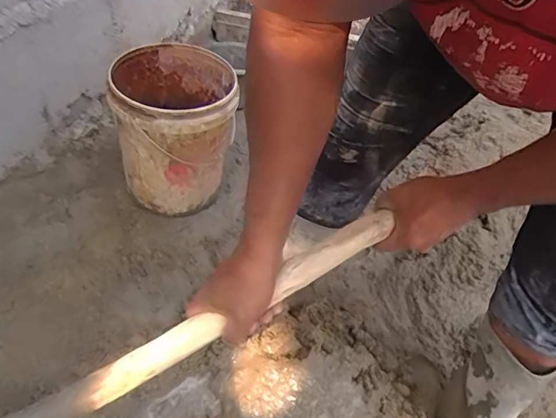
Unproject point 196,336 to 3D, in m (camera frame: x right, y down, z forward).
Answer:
(-0.094, 0.144, 0.510)

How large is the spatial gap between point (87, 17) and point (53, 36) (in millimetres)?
130

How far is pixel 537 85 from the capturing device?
13.28 inches

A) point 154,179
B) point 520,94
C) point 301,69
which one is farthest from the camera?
point 154,179

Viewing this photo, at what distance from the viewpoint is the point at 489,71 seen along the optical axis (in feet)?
1.19

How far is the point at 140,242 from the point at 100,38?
591 millimetres

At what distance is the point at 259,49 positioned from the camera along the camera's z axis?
16.50 inches

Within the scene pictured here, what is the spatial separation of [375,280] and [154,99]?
75.9 cm

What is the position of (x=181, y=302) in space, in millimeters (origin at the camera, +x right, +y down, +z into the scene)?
(-226, 215, 1036)

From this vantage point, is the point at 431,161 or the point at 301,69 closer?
the point at 301,69

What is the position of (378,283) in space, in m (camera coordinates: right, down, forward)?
(0.246, 0.182, 1.136)

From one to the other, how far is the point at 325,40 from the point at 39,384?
31.13 inches

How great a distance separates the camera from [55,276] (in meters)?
0.95

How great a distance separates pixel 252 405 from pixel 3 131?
2.717ft

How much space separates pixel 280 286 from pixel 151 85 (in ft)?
2.83

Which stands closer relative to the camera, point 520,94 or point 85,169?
point 520,94

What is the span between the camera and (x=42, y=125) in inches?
44.50

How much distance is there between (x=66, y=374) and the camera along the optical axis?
0.85 metres

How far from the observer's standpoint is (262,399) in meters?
0.85

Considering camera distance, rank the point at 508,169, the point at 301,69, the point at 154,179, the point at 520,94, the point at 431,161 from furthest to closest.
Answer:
the point at 431,161 > the point at 154,179 > the point at 508,169 > the point at 301,69 > the point at 520,94

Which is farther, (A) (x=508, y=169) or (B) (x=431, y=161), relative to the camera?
(B) (x=431, y=161)

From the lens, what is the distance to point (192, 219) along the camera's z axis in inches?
47.03

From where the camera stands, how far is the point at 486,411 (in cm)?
77.2
